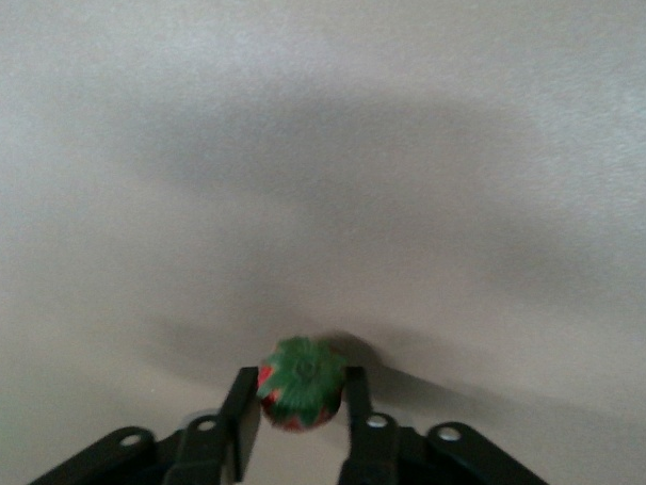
depth to the surface at (3, 285) (cm): 21.6
spatial distance the surface at (3, 285) to the surface at (39, 111) (cm): 9.7
estimated depth of the surface at (39, 111) (cm): 18.1
distance camera to the surface at (118, 264) (cm): 18.6
the surface at (481, 197) depth (from camera) (cm): 13.1
